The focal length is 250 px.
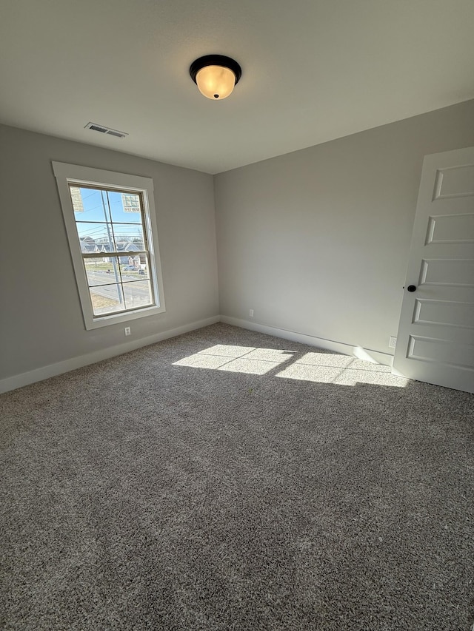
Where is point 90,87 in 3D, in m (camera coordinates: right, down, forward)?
(-1.05, -1.63, 1.83)

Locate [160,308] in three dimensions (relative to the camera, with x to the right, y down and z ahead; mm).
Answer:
(-1156, -101, 3846)

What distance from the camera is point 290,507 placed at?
1450mm

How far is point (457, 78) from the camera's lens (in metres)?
1.84

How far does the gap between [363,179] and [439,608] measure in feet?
10.6

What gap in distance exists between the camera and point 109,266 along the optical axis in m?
3.30

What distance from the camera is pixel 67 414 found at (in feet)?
7.55

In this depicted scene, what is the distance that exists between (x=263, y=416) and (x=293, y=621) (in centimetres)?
126

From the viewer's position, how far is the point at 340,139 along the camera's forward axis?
9.28 feet

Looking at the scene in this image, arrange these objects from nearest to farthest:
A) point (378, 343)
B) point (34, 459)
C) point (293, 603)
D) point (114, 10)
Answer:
point (293, 603) < point (114, 10) < point (34, 459) < point (378, 343)

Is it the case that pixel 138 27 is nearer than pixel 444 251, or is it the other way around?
pixel 138 27

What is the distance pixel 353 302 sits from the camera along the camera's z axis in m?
3.13

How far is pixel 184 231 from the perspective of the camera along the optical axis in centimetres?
393

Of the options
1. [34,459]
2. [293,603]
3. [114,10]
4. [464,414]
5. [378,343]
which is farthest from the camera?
[378,343]

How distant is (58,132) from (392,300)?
3.87 metres

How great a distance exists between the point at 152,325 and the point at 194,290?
0.92 m

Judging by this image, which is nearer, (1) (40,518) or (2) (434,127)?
(1) (40,518)

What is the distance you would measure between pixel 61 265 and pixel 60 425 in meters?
1.71

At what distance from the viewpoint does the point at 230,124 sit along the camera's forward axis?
2430 mm

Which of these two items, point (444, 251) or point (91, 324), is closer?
point (444, 251)

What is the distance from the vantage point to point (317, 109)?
2.19m

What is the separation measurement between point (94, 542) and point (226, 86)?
275 centimetres

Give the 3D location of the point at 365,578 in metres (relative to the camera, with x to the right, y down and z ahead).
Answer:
(0.57, 1.17, 1.14)
